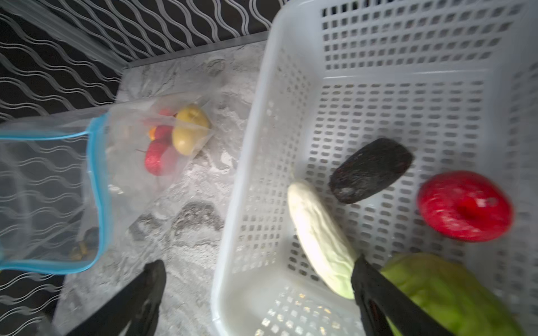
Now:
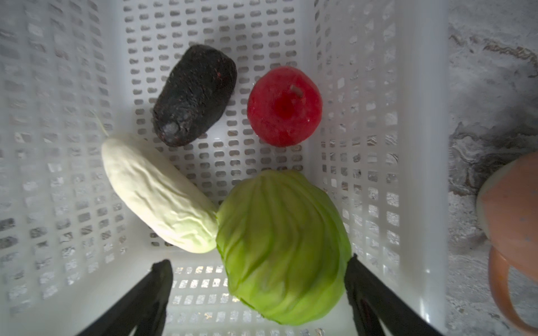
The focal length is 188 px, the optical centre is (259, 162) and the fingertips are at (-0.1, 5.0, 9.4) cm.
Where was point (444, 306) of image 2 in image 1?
out of view
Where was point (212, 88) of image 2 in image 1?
[393, 172]
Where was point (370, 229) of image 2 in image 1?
out of view
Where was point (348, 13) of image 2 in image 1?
out of view
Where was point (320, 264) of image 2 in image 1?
out of view
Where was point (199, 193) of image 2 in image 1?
[349, 244]
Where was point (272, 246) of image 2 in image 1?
[459, 326]
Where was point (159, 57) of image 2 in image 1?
[337, 133]
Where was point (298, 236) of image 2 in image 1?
[490, 327]
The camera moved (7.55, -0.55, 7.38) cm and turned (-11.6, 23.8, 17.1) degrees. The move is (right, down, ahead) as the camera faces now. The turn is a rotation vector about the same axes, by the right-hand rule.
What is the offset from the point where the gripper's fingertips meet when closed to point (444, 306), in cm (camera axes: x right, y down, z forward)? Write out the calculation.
In image 1: out of view, so can't triangulate
Depth by eye: about 9.2 cm
Right of the camera: about 9.0 cm
Down from the camera: about 6.6 cm
From the fingertips = (right, down, depth) - fingertips = (9.0, 6.6, 9.2) - (-0.1, 5.0, 9.4) = (9.1, 1.6, -0.2) cm
Is that point where the fingertips would close? no
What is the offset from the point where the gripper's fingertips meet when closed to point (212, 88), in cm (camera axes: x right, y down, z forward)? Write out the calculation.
In image 1: (393, 172)
Lens distortion: small
With the camera's turn undone = (393, 172) rotated by (11.6, -23.8, -17.1) degrees = (293, 112)
Disparity in x = 293 - 212 = 81 px
Pixels from centre = 293 - 259 = 34 px
Depth = (focal length * move right - pixels from centre * move ahead) / disparity = (188 * 7.55 - 34 * 7.38) / 81 = (1419.4 - 250.92) / 81 = 1168.48 / 81 = 14.4 cm
Right of the camera: about -3.6 cm
Down from the camera: about -5.3 cm
From the fingertips = (right, down, depth) - fingertips = (-3.6, -5.3, 14.4) - (-0.1, 5.0, 9.4) = (-3.5, -10.3, 5.0) cm
Is that point where the fingertips would close? no
